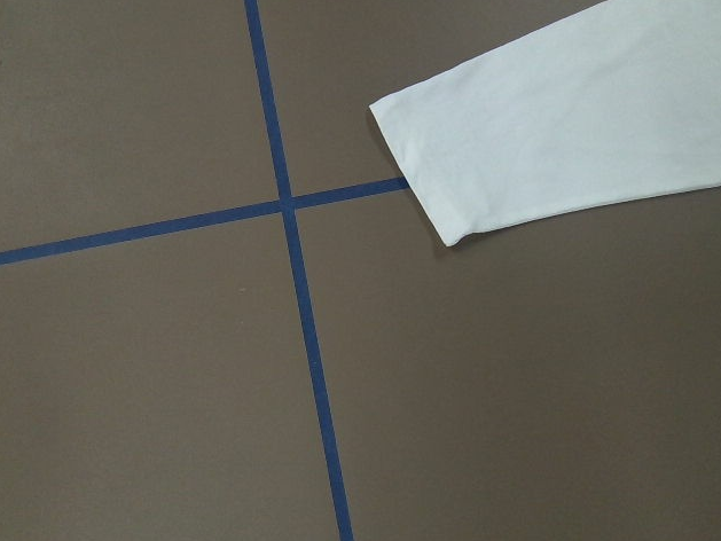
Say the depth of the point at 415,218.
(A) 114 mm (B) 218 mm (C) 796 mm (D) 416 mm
(D)

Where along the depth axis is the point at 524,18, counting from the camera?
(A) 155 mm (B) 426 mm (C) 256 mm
(B)

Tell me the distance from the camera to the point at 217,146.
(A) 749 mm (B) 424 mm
(B)

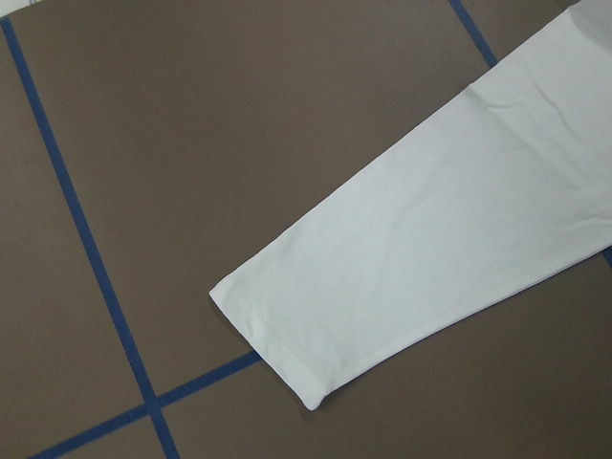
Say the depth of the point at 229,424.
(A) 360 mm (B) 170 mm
(A)

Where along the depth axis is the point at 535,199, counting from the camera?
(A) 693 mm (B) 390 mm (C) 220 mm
(B)

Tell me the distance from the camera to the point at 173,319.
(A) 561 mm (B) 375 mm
(B)

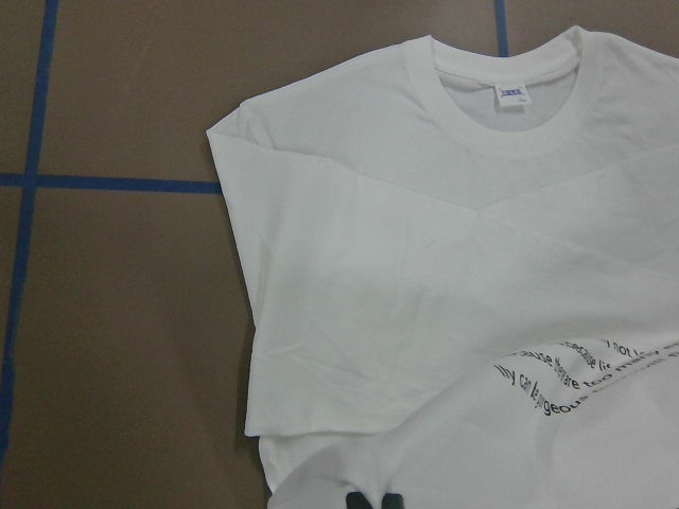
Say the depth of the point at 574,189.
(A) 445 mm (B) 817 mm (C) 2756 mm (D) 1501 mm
(A)

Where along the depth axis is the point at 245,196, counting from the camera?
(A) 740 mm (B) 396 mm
(B)

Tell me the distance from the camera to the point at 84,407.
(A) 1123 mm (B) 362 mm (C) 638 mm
(B)

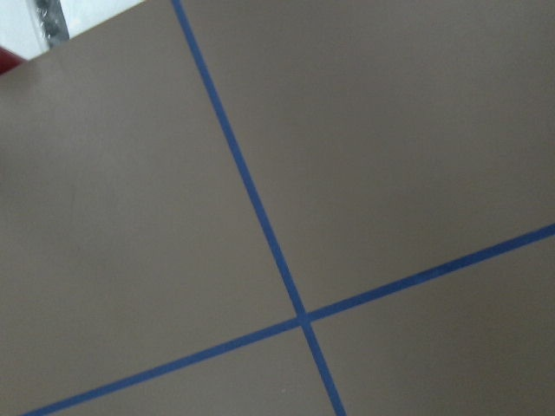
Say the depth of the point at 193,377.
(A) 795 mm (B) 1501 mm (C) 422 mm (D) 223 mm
(C)

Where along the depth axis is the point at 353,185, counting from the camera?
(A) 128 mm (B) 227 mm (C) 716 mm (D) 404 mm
(D)

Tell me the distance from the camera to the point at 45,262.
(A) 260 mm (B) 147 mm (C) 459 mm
(C)

